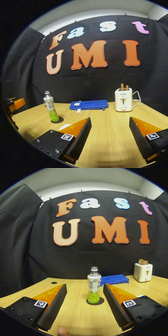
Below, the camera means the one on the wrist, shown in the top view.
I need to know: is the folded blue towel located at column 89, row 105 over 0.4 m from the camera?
Yes.

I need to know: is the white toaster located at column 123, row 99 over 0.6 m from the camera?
No.

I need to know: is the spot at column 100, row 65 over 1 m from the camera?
No.

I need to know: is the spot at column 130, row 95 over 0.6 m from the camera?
No.

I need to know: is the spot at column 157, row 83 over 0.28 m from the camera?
Yes.

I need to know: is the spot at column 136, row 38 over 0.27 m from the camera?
Yes.

